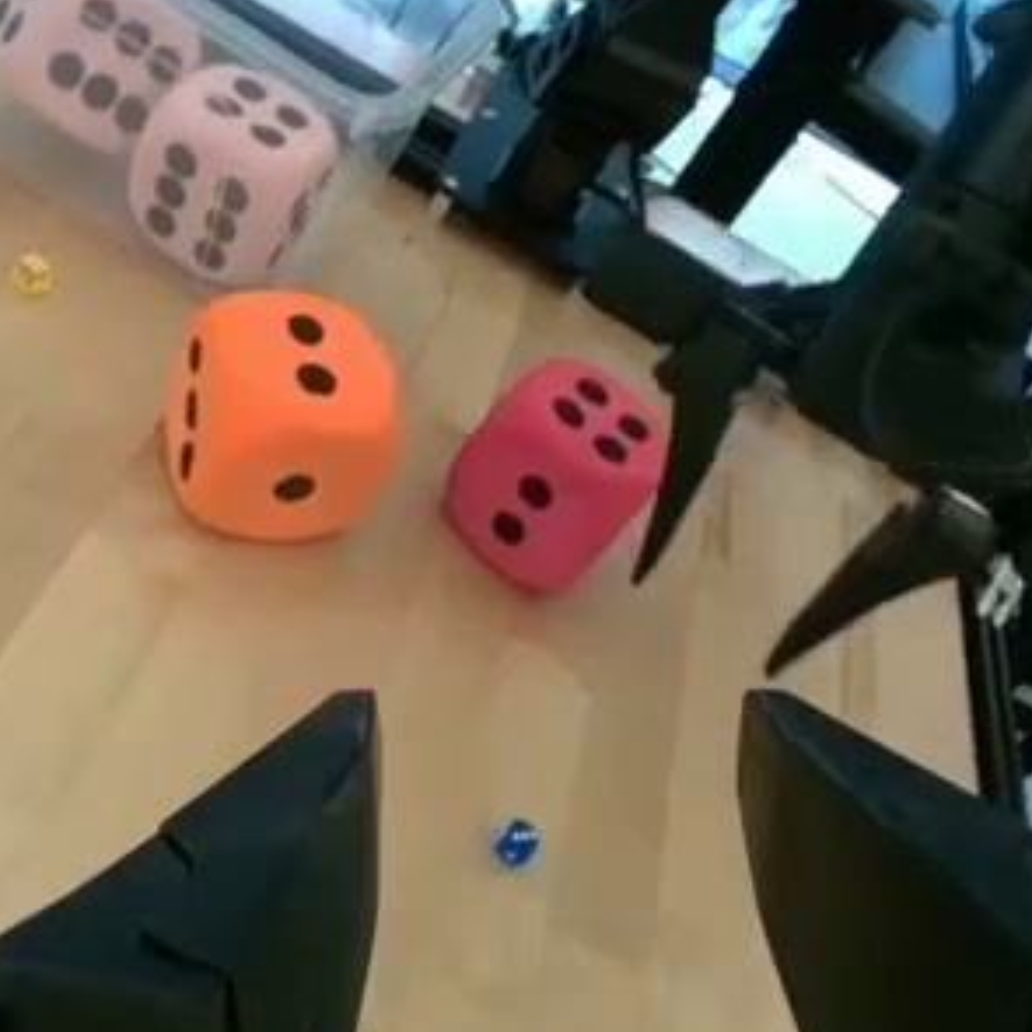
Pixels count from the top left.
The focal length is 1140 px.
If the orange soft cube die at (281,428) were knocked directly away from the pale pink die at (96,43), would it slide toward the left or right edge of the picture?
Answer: Right
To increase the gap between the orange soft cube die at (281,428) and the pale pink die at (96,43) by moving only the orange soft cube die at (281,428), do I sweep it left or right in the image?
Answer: Right
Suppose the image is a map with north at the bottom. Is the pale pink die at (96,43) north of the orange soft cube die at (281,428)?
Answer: No
